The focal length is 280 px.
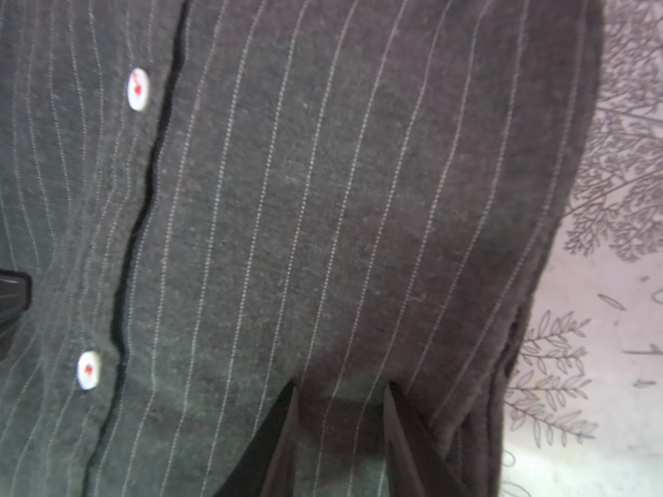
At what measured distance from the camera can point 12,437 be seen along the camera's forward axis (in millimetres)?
124

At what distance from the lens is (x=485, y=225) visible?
0.091 metres

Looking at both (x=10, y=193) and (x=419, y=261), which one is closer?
(x=419, y=261)

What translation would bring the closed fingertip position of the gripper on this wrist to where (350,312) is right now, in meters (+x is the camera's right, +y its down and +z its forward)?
(0.005, -0.027, 0.005)

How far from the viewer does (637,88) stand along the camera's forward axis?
86 mm

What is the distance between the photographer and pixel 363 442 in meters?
0.107

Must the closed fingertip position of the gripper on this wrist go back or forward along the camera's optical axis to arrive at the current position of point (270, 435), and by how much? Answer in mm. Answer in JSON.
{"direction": "back", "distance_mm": 25}

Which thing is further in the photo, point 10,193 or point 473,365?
point 10,193

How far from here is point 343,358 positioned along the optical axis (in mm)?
105

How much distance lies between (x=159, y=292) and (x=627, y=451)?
0.172 metres

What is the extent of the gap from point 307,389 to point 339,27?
0.387 ft

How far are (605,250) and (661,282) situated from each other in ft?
0.060

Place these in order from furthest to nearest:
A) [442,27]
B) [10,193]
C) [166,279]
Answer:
[10,193] > [166,279] > [442,27]

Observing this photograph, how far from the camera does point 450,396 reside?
9.7 centimetres

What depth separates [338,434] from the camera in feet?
0.355

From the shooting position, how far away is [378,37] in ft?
0.277

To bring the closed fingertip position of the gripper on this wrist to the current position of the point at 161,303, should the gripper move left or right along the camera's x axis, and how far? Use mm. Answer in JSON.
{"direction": "left", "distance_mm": 65}

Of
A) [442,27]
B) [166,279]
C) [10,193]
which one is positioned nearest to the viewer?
[442,27]

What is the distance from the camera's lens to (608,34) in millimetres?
86

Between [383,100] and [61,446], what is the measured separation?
0.174m

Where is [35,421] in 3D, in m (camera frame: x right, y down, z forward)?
(-0.125, 0.069, 0.124)

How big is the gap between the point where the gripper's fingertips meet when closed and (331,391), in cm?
1.2

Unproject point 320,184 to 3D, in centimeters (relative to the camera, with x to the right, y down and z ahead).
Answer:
(-0.3, -2.0, 9.2)

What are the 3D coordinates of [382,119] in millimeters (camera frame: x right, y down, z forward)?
(16, -38, 87)

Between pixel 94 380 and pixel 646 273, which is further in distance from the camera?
pixel 94 380

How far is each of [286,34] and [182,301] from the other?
9.3cm

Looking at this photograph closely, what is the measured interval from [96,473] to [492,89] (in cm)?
19.3
